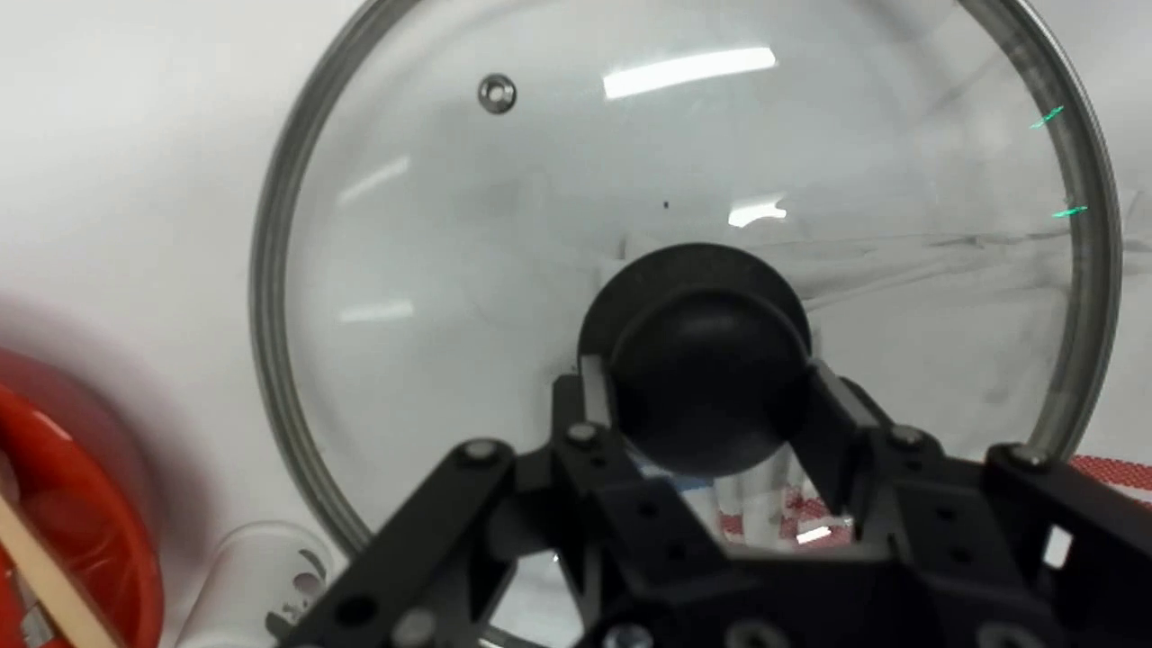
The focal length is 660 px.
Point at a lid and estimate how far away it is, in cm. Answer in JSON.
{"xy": [529, 140], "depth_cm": 21.9}
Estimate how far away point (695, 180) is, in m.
0.23
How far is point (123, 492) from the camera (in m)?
0.19
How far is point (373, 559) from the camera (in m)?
0.09
